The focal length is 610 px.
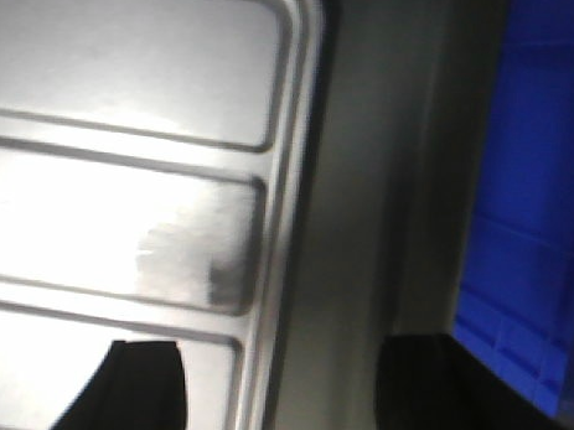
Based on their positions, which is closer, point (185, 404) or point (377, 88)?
point (185, 404)

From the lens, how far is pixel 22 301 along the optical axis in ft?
0.56

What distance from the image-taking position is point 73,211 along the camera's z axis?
0.17 meters

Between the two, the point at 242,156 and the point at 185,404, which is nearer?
the point at 185,404

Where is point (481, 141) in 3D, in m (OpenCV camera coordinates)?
(0.051, -0.019, 0.164)

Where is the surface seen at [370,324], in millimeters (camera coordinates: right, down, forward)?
(23, 30, 168)

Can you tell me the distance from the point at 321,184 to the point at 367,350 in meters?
0.05

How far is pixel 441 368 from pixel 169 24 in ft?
0.35

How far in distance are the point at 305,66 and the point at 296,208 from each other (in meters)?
0.04

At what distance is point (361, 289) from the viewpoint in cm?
16.6

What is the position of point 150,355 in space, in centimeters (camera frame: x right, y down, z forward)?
(-2.2, 2.3, 9.9)

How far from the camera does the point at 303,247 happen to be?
166 millimetres

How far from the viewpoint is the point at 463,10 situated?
155 millimetres

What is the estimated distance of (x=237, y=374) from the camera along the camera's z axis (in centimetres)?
17.1

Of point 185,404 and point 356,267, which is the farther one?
point 356,267

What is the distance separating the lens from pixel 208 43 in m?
0.15

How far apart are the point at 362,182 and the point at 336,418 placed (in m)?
0.07

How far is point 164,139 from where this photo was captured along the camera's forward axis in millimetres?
159

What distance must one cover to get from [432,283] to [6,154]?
11.9 cm

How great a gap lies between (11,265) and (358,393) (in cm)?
10.4

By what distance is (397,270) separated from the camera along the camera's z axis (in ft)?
0.54
